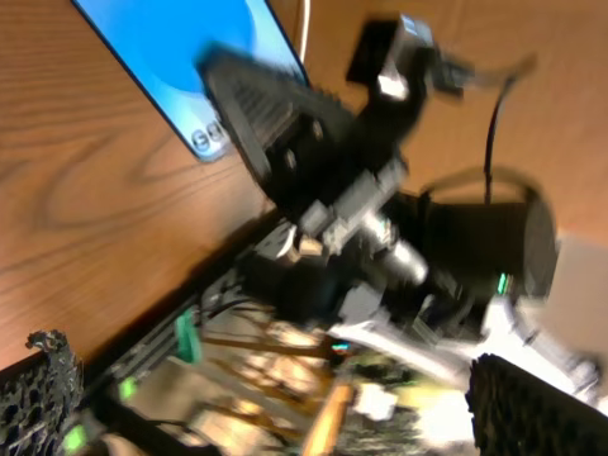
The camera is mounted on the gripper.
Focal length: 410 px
(1) Determine whether the phone @ (158,33) is positioned to the right of the gripper in the frame. Return a boolean.
Solution: False
(2) how far forward must the claw go to be level with the phone @ (158,33)
Solution: Approximately 13.3 cm
(3) In the camera on the hand, the phone @ (158,33) is how much up or down from the gripper center line?
Solution: Up by 7.0 cm
